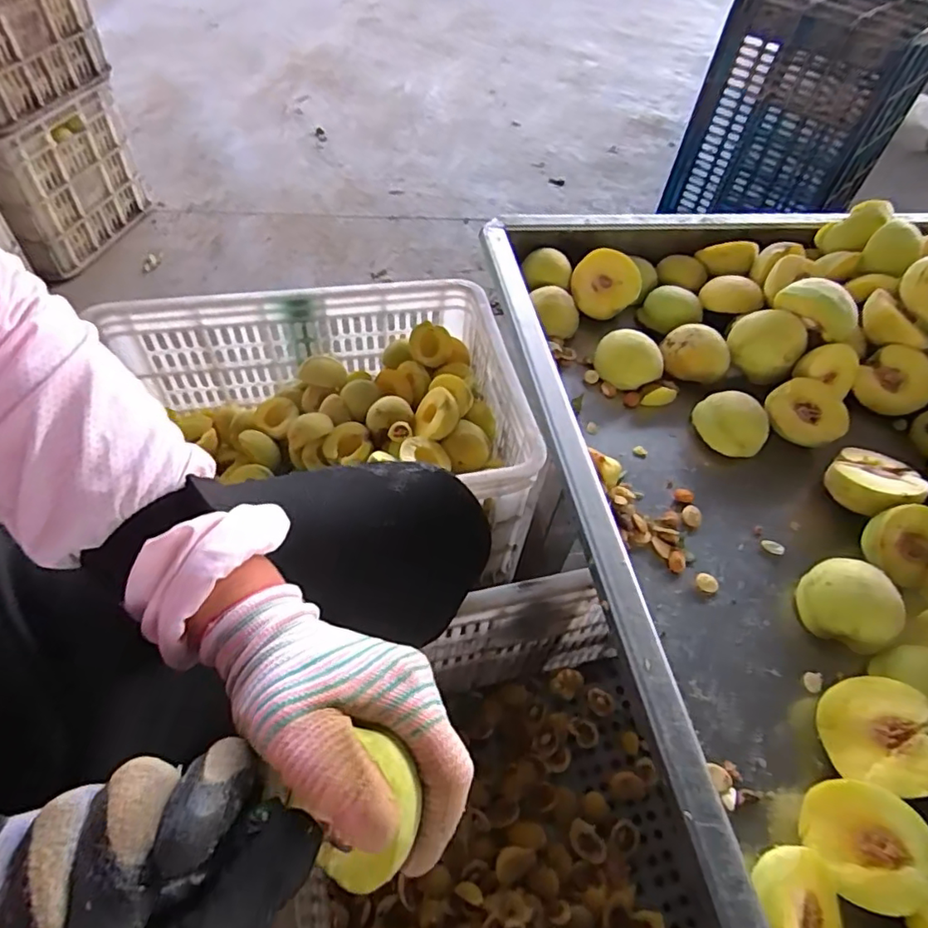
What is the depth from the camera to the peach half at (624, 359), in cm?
51.9
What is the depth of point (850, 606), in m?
0.376
